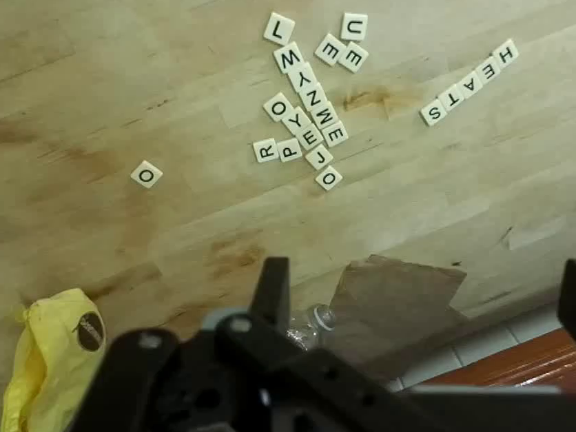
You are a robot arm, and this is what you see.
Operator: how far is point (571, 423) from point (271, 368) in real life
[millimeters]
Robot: 54 mm
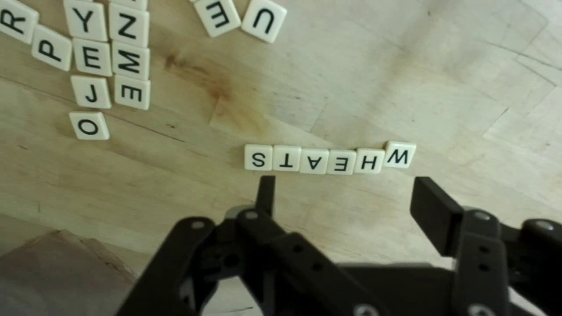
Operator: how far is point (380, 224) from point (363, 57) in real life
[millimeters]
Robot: 137 mm
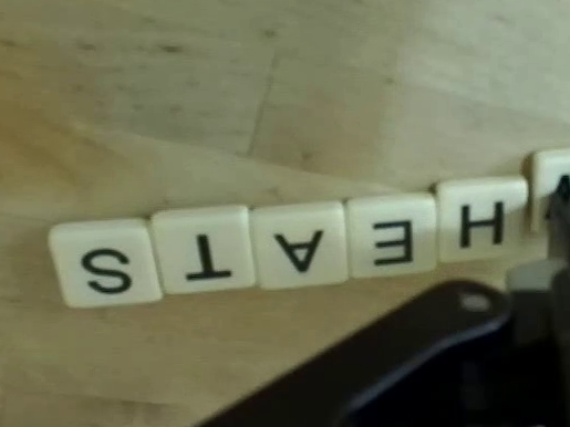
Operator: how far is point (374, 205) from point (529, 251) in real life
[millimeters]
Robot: 37 mm
